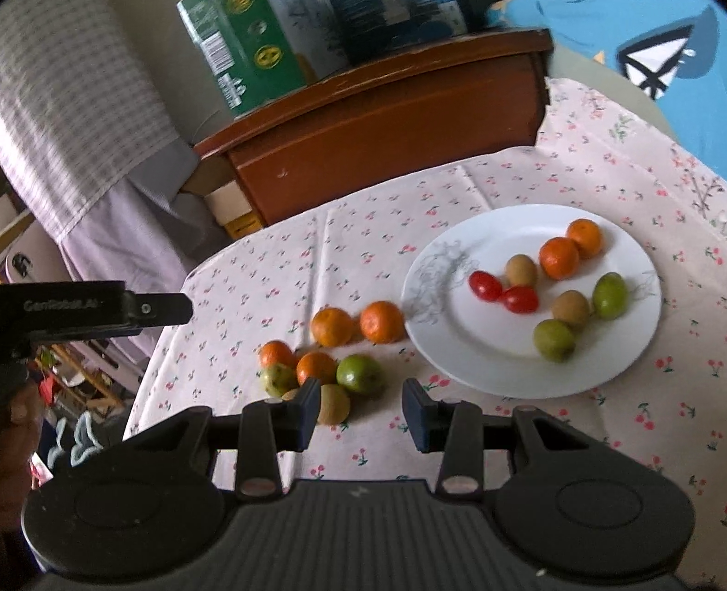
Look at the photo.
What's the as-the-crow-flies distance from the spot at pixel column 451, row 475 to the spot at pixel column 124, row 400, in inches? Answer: About 43.0 in.
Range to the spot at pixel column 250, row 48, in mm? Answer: About 322 mm.
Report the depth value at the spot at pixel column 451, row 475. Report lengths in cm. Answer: About 6.0 cm.
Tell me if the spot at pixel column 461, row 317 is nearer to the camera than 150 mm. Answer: No.
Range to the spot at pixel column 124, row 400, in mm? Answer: About 818 mm.
